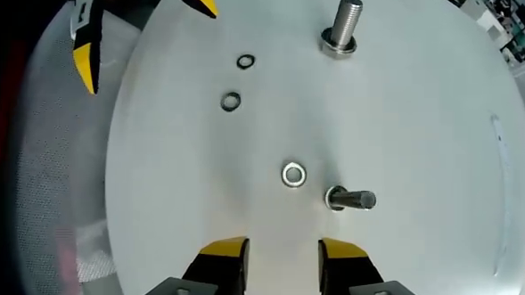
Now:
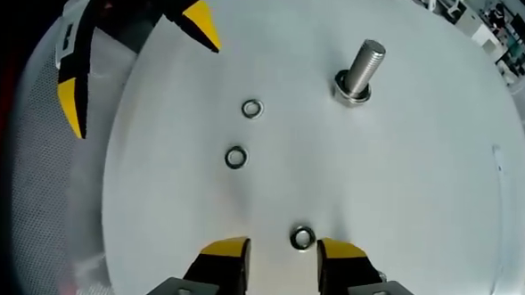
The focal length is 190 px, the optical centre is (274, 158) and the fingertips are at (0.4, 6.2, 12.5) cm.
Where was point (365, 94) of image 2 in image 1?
[351, 46]
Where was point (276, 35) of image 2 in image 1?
[269, 3]
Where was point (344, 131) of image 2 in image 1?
[331, 78]
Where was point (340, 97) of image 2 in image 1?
[327, 50]
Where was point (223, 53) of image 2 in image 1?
[220, 19]
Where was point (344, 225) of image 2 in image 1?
[334, 166]
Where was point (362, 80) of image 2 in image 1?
[346, 32]
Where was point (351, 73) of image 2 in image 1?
[335, 27]
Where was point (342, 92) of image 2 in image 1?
[329, 44]
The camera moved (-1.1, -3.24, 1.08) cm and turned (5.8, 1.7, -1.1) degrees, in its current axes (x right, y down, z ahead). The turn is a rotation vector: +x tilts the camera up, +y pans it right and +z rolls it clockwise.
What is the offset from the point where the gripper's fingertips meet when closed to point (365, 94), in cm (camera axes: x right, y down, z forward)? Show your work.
In image 1: (351, 46)
Lens distortion: too large to triangulate
Depth by eye ≈ 14.9 cm
Right of the camera ≈ 8.2 cm
Down from the camera ≈ -5.7 cm
From the fingertips = (right, down, depth) - fingertips = (8.2, -5.7, 14.9) - (0.4, 6.2, 12.5) = (7.8, -11.9, 2.4) cm
Would the fingertips close on that exact spot? no
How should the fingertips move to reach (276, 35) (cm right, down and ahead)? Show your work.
In image 1: (269, 3)
Lens distortion: too large to triangulate
Depth by eye ≈ 19.2 cm
Right of the camera ≈ 0.3 cm
Down from the camera ≈ -14.6 cm
From the fingertips = (right, down, depth) - fingertips = (0.3, -14.6, 19.2) - (0.4, 6.2, 12.5) = (-0.1, -20.8, 6.7) cm
Would the fingertips close on that exact spot? no
